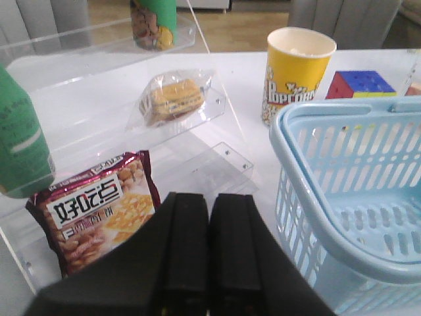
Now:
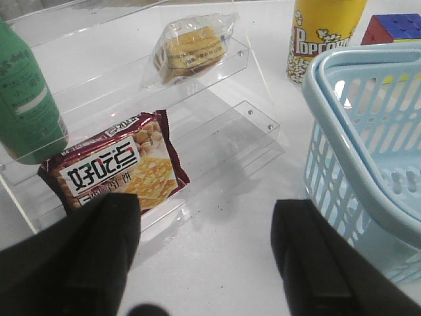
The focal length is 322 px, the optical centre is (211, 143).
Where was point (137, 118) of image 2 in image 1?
[121, 157]
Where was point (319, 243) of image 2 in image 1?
on the gripper
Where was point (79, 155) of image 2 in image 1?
[65, 190]
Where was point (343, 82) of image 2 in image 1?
[305, 130]
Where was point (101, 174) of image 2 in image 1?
[85, 208]
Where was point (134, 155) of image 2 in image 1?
[117, 191]
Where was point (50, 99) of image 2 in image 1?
[42, 139]
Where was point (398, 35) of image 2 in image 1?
[358, 89]
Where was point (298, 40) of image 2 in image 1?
[270, 90]
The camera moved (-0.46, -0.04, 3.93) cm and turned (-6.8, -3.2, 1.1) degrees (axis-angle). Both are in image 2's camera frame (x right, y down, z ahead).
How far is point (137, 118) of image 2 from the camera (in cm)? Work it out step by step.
Match in image 1: (121, 157)
Lens distortion: small
Without the rotation = (121, 157) rotated by (6.8, 3.2, -1.1) degrees = (140, 120)
Disparity in x = 140 - 137 = 3 px, too small to triangulate
Depth: about 36.7 cm
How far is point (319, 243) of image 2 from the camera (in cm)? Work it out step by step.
Match in image 1: it moves with the camera, so can't triangulate
Depth: about 8.8 cm
